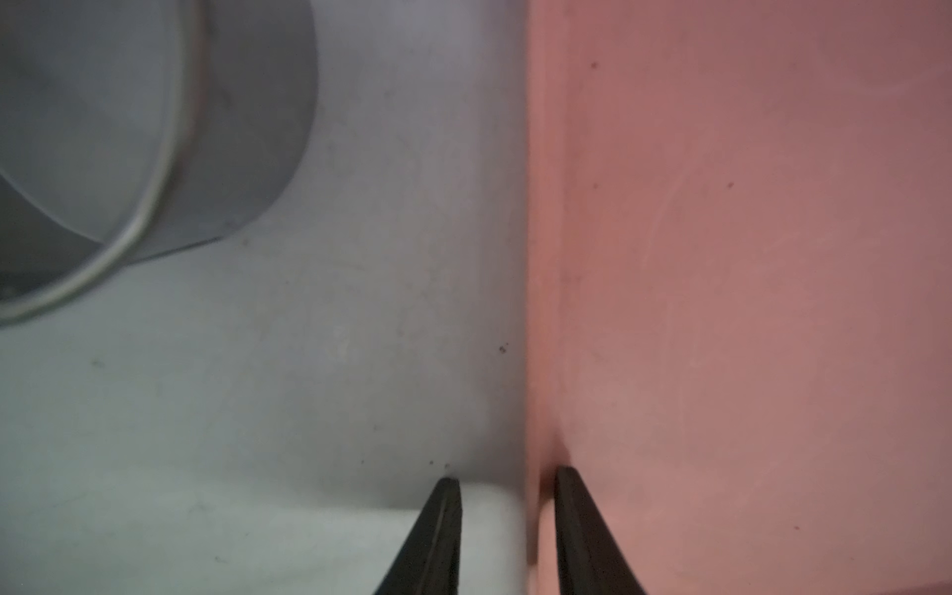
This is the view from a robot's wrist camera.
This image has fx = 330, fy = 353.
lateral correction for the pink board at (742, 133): right
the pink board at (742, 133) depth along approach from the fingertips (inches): 0.6
